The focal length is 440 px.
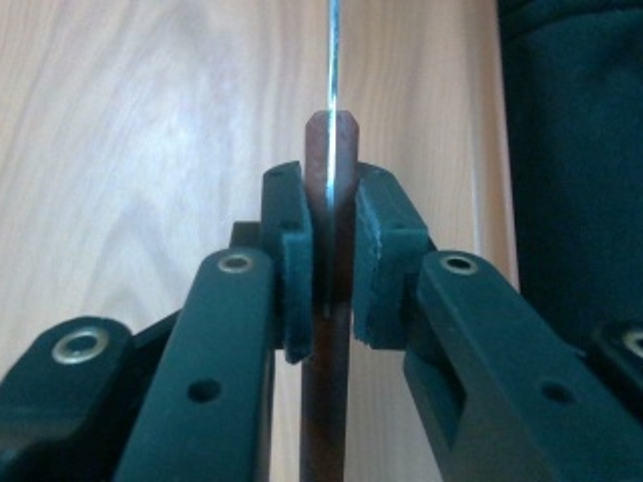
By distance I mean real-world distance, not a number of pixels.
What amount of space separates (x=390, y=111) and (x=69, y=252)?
0.140 m

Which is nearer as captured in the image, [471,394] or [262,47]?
[471,394]

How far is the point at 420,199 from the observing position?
0.171 metres

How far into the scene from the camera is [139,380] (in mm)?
66

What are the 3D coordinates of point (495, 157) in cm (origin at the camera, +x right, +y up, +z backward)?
(6.7, 3.2, -17.2)

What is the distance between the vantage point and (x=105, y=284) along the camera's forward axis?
161mm

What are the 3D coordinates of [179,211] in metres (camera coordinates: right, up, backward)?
(-0.056, 0.011, -0.169)

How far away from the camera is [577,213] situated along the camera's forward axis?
168 millimetres

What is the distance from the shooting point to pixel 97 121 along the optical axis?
0.178 meters

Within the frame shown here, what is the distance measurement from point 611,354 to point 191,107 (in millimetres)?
167

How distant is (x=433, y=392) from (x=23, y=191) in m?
0.175

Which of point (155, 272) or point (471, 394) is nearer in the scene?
point (471, 394)

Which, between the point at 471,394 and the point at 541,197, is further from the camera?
the point at 541,197

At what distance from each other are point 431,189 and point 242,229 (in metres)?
0.098

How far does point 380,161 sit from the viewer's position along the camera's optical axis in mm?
175

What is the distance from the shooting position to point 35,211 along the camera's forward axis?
0.551 ft

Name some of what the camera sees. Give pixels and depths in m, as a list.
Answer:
- brown handle (320, 151): 0.100 m

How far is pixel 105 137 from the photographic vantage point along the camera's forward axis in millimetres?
177
